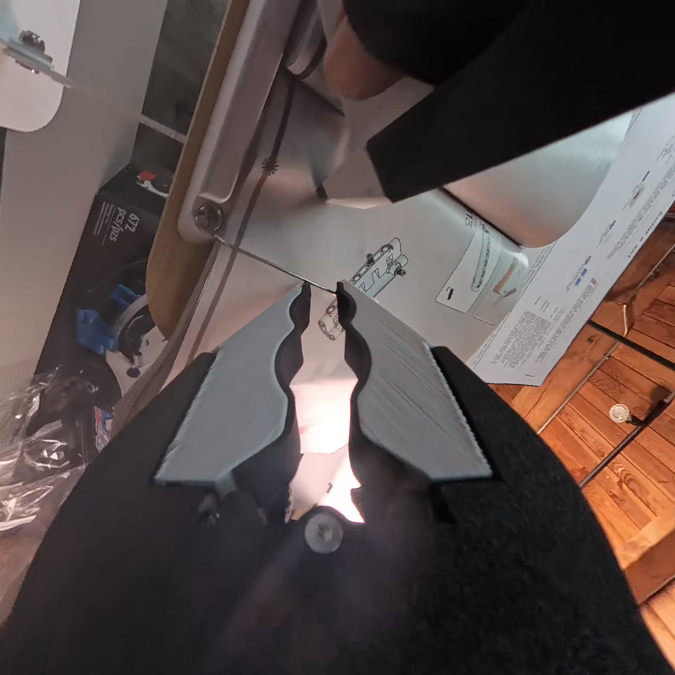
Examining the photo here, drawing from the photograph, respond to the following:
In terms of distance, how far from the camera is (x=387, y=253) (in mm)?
163

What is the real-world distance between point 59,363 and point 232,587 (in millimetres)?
398

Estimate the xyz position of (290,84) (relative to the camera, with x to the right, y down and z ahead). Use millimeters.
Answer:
(-16, -86, 108)

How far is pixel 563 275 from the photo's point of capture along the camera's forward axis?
0.286m

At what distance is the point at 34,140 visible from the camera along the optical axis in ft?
0.722

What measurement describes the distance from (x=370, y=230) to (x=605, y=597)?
13.4cm

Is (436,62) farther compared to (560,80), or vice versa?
(436,62)

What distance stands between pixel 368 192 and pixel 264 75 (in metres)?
0.061

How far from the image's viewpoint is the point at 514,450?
71 mm

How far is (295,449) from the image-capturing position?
0.078 m

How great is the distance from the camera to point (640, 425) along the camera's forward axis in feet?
7.690

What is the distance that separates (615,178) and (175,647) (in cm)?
34.7

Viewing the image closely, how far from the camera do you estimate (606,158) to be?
0.188m

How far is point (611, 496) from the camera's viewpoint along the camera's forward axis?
7.938ft

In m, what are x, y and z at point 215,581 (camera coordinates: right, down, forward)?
(-0.017, 0.034, 0.048)

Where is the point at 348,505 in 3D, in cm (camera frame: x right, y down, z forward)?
(1.3, 21.7, 45.2)

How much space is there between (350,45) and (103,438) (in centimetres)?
42.1

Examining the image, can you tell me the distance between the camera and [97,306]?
329mm

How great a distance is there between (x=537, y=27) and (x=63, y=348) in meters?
0.429

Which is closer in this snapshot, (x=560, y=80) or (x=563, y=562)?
(x=560, y=80)
